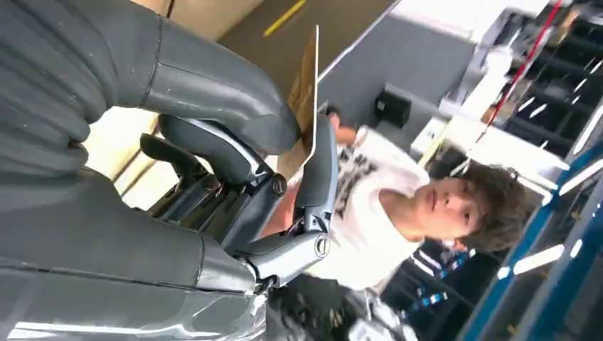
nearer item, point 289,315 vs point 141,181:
point 141,181
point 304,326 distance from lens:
1.88 m
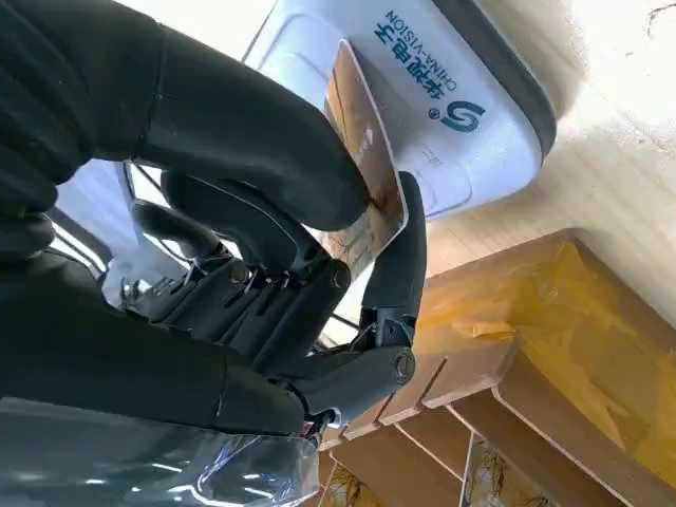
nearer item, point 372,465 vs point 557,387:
point 557,387
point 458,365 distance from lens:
0.16 m
